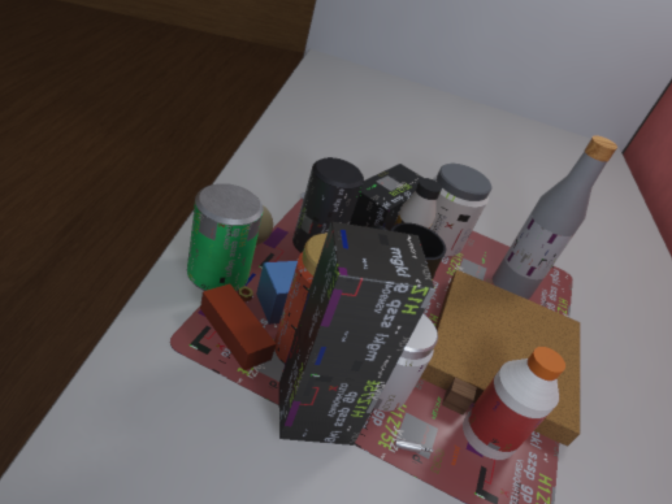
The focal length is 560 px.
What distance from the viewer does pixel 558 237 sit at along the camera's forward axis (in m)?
0.728

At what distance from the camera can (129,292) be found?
1430mm

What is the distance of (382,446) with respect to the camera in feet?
1.791

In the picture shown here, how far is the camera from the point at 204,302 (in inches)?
23.89

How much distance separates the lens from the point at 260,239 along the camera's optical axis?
70.7cm

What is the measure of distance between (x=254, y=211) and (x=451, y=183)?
294 millimetres

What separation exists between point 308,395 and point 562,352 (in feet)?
1.194

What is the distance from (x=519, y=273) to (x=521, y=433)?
0.917 ft

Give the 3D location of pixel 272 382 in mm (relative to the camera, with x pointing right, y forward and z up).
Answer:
(-66, 569, -135)

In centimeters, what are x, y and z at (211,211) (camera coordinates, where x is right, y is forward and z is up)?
(-13.1, 58.3, 4.2)

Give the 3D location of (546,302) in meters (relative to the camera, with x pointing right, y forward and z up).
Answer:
(0.296, 0.810, -0.072)

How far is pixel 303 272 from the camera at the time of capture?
0.521 m

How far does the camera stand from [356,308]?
0.416 metres

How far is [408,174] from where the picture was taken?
0.837 metres

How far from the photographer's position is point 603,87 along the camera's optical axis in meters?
1.306

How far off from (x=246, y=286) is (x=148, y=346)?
14.7cm

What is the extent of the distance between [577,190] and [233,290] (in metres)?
0.430

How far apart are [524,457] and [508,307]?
0.208 metres
